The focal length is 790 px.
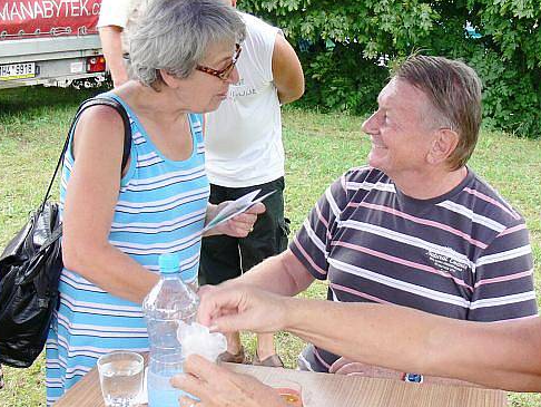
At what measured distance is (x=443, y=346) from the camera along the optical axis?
1837mm

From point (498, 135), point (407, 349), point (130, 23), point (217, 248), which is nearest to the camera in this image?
point (407, 349)

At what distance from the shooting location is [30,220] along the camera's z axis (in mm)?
2557

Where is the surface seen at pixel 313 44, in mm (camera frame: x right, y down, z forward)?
(614, -2260, 11222)

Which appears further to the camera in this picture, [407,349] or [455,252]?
[455,252]

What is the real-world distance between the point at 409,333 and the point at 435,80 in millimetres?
841

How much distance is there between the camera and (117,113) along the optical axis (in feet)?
7.07

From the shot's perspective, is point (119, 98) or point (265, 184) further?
point (265, 184)

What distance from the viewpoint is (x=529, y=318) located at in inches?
72.9

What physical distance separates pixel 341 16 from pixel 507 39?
7.13 ft

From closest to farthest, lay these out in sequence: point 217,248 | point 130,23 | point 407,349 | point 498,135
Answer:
1. point 407,349
2. point 217,248
3. point 130,23
4. point 498,135

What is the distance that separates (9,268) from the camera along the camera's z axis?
2432 millimetres

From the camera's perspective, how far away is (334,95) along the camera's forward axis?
1098cm

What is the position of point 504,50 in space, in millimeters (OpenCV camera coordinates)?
(2966, -1933, 9833)

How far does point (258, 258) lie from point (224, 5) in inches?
68.9

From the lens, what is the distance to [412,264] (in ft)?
7.58

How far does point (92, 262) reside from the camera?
6.92 feet

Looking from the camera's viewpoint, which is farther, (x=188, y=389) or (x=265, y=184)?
(x=265, y=184)

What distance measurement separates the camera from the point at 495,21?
9953 millimetres

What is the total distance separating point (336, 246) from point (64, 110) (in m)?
8.54

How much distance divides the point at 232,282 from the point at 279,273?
0.36 metres

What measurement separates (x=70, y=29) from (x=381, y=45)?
3.98m

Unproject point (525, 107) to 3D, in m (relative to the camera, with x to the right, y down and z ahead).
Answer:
(3.27, -1.23, 9.90)
